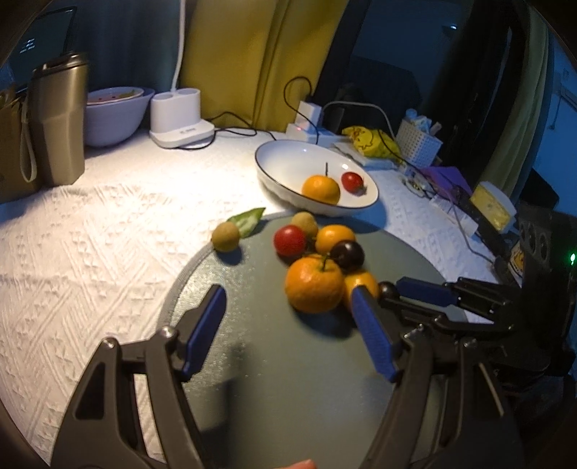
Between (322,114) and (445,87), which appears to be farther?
(445,87)

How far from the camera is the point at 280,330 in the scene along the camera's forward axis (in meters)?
0.143

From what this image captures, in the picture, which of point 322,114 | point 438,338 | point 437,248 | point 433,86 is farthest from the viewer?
point 433,86

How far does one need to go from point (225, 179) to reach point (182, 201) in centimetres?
6.9

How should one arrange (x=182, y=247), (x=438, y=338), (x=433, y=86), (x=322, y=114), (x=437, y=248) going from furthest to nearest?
(x=433, y=86) → (x=322, y=114) → (x=437, y=248) → (x=182, y=247) → (x=438, y=338)

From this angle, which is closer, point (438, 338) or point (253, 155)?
point (438, 338)

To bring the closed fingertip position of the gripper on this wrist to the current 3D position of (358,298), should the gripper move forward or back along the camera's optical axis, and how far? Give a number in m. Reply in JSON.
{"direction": "back", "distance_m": 0.027}

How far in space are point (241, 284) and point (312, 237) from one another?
77 mm

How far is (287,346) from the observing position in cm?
13.5

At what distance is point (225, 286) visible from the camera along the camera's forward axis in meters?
0.157

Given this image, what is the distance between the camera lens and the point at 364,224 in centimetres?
26.4

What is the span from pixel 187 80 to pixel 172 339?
41.3 cm

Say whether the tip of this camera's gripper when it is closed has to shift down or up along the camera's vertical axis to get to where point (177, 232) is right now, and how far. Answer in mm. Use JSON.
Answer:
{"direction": "up", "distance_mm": 36}

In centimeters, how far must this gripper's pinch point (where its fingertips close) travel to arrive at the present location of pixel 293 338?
3.9

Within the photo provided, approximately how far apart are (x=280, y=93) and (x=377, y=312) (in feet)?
1.414

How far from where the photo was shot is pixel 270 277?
17.4cm

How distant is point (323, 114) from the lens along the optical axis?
43.8cm

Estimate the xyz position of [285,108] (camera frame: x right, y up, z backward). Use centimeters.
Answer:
(-0.2, 25.8, -40.5)

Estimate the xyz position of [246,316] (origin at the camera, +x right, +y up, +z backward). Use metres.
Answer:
(-0.028, -0.058, -0.144)

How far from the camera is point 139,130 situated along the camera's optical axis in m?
0.311

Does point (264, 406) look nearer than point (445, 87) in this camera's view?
Yes

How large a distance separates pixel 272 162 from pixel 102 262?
24.5cm

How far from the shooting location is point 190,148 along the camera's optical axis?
0.991 feet

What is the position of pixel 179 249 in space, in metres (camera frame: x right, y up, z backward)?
(-0.089, -0.014, -0.169)

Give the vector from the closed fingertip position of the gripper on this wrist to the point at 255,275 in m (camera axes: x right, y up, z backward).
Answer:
(-0.024, 0.002, -0.042)

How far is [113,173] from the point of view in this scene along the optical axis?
210 mm

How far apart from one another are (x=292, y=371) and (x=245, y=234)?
122 millimetres
